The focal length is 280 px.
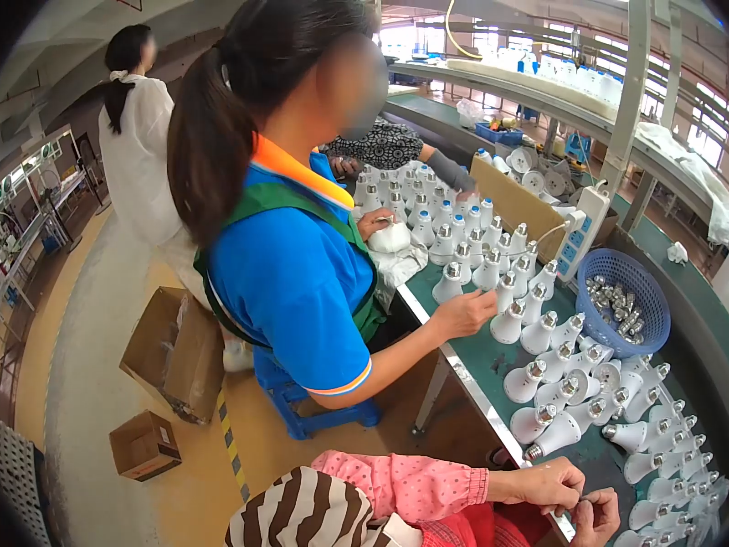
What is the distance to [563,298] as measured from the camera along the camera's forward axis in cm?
53.7

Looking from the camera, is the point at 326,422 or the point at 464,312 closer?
the point at 464,312

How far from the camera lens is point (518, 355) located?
1.488 feet

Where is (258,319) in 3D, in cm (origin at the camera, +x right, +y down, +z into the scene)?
(-12.0, 5.1, 29.5)

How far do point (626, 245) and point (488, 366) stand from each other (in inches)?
25.56

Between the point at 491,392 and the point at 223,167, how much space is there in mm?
492

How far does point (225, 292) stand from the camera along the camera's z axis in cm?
29.7

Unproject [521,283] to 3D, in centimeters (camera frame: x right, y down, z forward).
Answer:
(33.5, 2.1, 53.3)

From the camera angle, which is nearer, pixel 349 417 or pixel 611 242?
pixel 611 242

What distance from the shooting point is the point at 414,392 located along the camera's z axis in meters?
1.05

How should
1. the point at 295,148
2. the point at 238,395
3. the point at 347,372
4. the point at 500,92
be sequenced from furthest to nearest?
the point at 238,395 > the point at 500,92 > the point at 347,372 > the point at 295,148

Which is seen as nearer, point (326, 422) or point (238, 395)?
point (326, 422)

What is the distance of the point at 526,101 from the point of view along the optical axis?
1.634 ft

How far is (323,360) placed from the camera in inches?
12.72

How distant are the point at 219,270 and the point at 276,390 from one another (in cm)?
54.4

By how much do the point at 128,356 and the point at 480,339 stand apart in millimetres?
1516

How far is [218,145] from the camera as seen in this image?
0.20 m

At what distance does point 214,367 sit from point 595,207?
1569mm

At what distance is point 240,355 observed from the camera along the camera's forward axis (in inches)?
46.04

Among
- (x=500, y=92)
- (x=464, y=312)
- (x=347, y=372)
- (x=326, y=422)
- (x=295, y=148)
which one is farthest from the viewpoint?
(x=326, y=422)

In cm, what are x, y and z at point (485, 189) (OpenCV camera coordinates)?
(34.7, -24.5, 73.0)

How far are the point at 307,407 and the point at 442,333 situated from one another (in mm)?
601

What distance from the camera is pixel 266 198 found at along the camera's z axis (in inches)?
10.34
